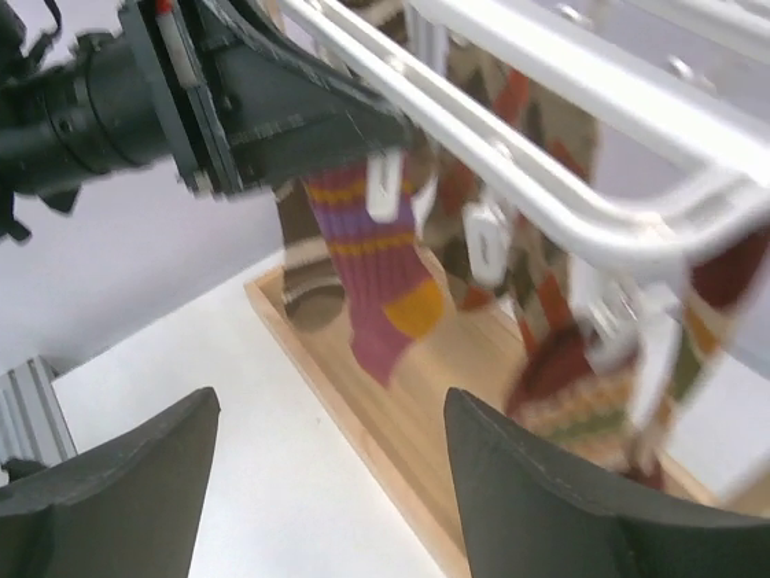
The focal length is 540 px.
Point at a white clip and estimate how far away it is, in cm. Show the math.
Location: (387, 165)
Opposite edges: (367, 185), (400, 187)
Size in pixels = √((400 - 367)² + (187 - 185)²) = 33 px
Physical size ≈ 1.4 cm
Depth = focal length × physical size / size in pixels = 540 × 1.4 / 33 = 22.9 cm
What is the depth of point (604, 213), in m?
0.171
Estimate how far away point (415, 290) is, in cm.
36.1
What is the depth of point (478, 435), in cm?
11.2
